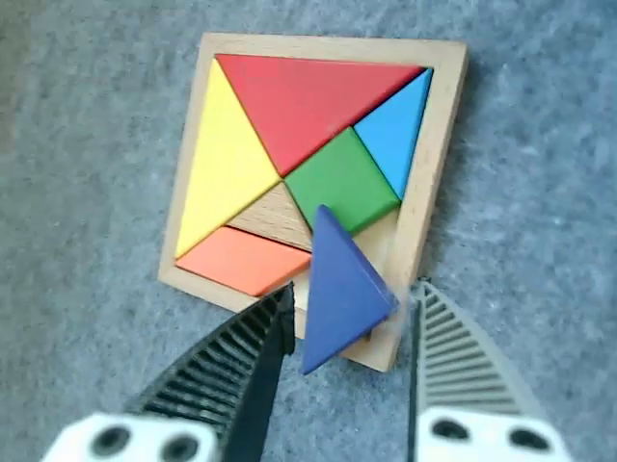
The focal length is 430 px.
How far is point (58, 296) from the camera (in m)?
0.257
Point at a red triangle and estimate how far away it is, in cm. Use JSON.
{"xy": [299, 101], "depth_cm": 17.8}
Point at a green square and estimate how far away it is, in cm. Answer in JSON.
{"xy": [341, 178], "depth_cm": 16.8}
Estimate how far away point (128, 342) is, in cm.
23.0
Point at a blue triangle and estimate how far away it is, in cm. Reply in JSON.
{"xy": [388, 130], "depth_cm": 16.1}
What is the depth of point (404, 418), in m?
0.163
